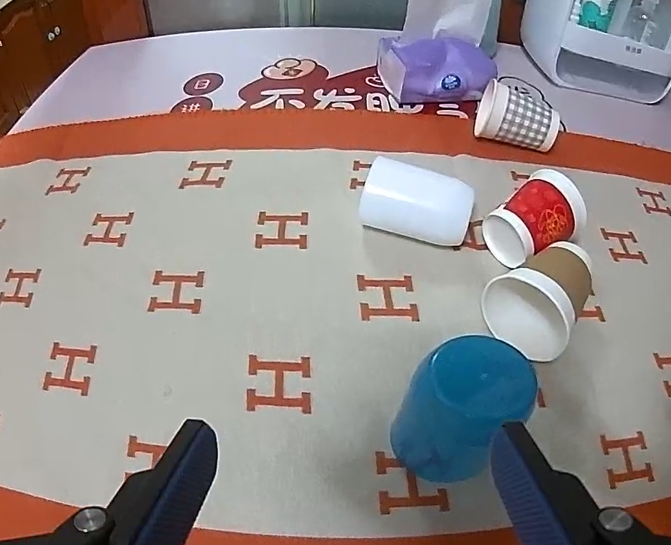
<question>How far from the blue cup located at x=462, y=411 is the orange-and-beige H-pattern cloth located at x=142, y=309? Measure in m. Roughly is fine.</question>
<answer>0.28 m</answer>
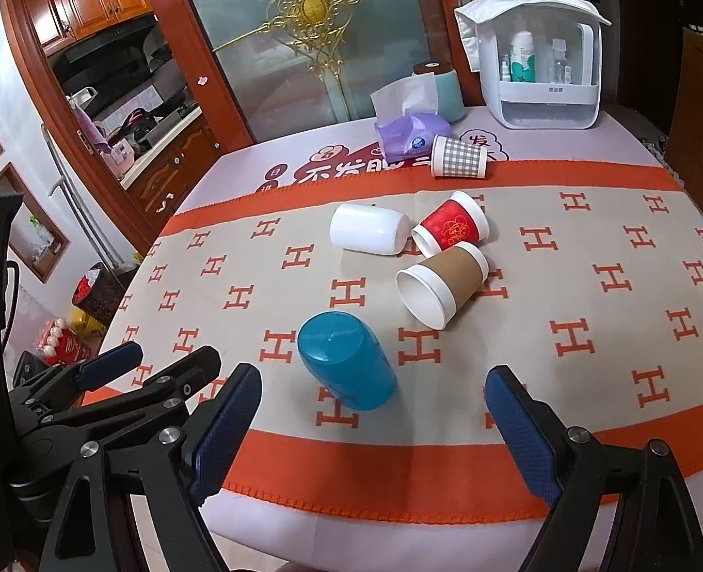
<question>How far from the spot at x=271, y=487 is the upside-down blue cup located at x=347, y=365? Measure in m. Roughly is fine.</question>
<answer>0.18 m</answer>
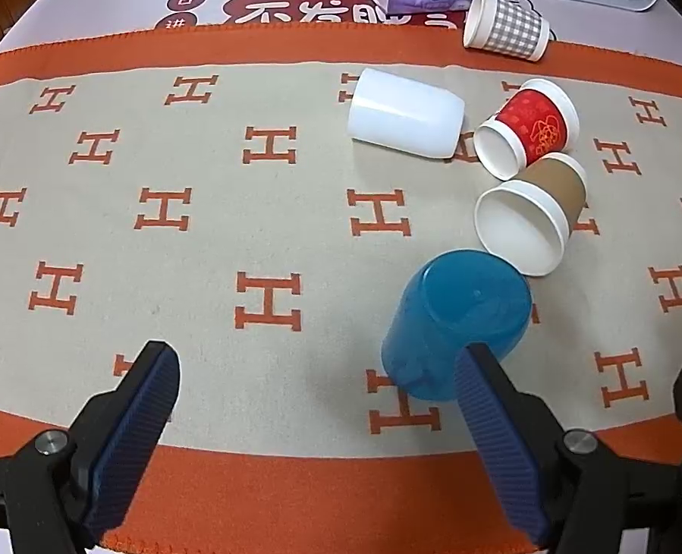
<question>How far from the red paper cup located at x=529, y=127 is the checked paper cup located at x=507, y=23? Measure in m. Roughly is fine.</question>
<answer>0.18 m</answer>
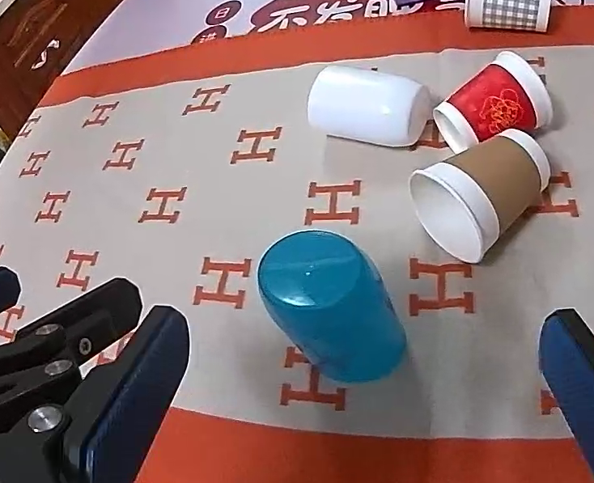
<question>How far from the spot at x=375, y=441 is the blue cup located at x=334, y=316? Measure in m. Roughly is fine.</question>
<answer>0.11 m</answer>
